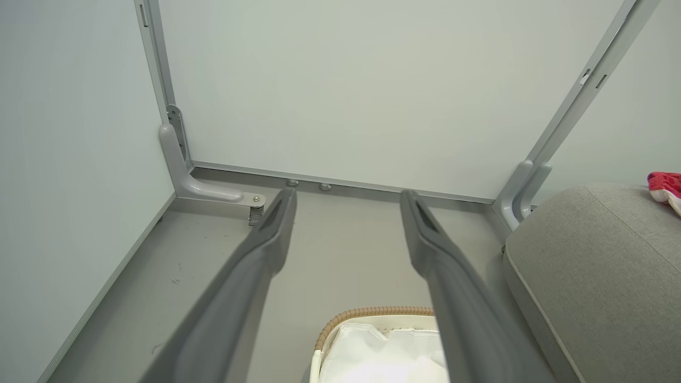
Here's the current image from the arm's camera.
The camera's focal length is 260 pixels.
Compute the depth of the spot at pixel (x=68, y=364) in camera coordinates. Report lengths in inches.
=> 15.7in from the camera.
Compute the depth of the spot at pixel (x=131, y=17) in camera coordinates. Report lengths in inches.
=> 15.6in from the camera.
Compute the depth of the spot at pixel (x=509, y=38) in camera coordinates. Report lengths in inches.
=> 21.8in from the camera.
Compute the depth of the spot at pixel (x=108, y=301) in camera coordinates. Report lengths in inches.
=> 19.3in from the camera.
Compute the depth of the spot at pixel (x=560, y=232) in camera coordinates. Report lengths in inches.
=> 19.1in from the camera.
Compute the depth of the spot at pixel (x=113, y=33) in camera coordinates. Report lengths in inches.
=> 14.4in from the camera.
